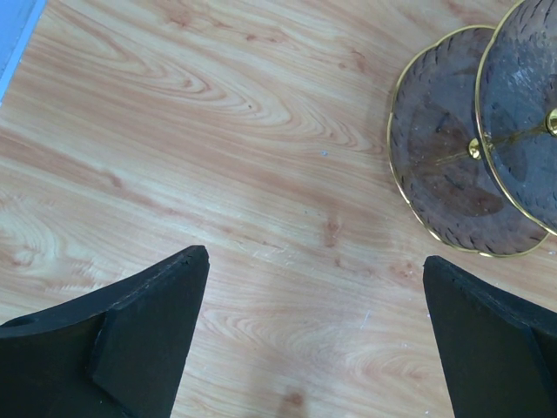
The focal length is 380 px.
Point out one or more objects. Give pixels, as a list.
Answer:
- three-tier glass stand (463, 188)

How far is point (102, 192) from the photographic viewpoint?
362 mm

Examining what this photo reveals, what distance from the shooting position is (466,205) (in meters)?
0.389

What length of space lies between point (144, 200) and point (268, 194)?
115mm

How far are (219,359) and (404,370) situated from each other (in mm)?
191

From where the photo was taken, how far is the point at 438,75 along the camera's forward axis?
1.222 feet

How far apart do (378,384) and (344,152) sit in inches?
9.56

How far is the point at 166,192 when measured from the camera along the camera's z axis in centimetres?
36.7

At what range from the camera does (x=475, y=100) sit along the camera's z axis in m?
0.245

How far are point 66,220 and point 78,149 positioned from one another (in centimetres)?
6.6

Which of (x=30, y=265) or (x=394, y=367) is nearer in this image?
(x=30, y=265)

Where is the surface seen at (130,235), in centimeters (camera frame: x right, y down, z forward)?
(-13.6, 2.5, 36.3)

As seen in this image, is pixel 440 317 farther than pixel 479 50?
No

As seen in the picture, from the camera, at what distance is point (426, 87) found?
1.223 ft

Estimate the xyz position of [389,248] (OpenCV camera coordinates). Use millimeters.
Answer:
(117, 42, 385)

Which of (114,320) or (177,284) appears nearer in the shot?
(114,320)

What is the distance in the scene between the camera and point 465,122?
393 mm

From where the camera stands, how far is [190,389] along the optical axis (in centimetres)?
36.2
